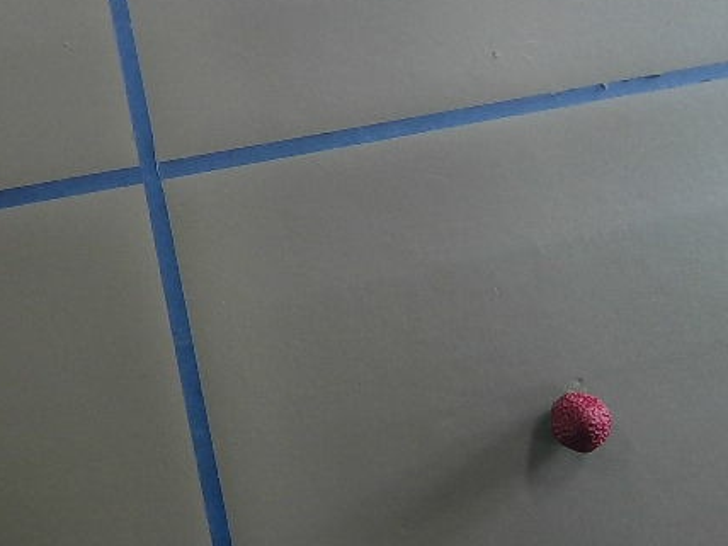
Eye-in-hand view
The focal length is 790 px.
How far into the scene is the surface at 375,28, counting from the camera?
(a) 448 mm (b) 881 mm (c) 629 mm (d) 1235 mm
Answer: (a)
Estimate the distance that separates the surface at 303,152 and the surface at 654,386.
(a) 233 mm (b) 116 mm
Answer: (a)
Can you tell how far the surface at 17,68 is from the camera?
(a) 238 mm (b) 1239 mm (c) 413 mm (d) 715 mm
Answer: (c)
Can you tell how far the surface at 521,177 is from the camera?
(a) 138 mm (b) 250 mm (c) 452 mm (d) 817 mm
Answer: (c)
